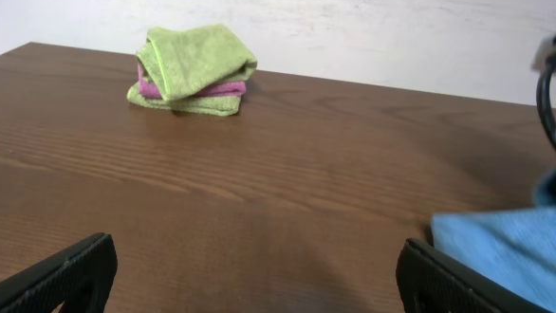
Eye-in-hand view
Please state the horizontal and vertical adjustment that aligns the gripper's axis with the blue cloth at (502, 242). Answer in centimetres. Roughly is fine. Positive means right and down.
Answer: [24, 15]
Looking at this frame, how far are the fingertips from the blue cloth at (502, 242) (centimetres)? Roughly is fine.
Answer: 32
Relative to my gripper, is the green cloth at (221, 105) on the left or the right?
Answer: left
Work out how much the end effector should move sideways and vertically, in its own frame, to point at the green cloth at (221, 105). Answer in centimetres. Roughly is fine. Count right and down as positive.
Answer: [-5, 8]
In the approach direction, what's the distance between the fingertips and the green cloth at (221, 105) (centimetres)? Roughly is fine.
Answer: 37
